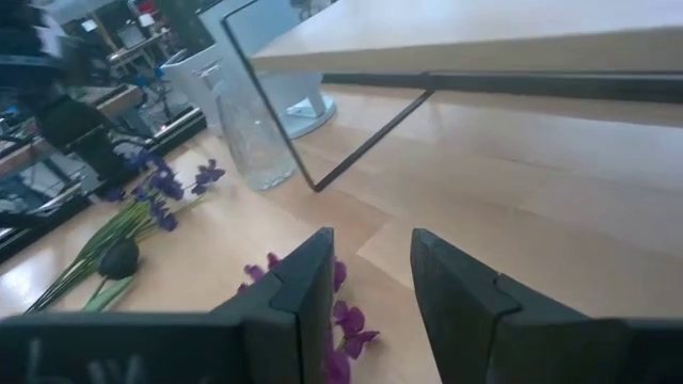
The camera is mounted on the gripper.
Query: Forward distance along the tool axis, fingertips to the pinker flowers at (344, 319)? In centimeters, please.
Result: 6.8
Query: how far left-right is the pinker flowers at (344, 319) relative to the hand
In centimeters, please.
Result: left 0.8
Query: From the hand camera, give the pinker flowers at (344, 319)'s vertical offset from the gripper centerline. In centimeters, please.
Result: down 8.7
